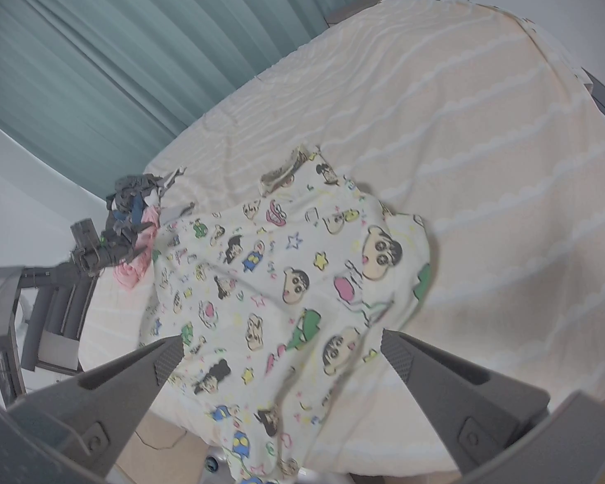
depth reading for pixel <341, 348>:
210 millimeters
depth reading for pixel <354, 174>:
332 millimeters
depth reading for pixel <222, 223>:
428 millimeters
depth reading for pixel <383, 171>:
306 millimeters
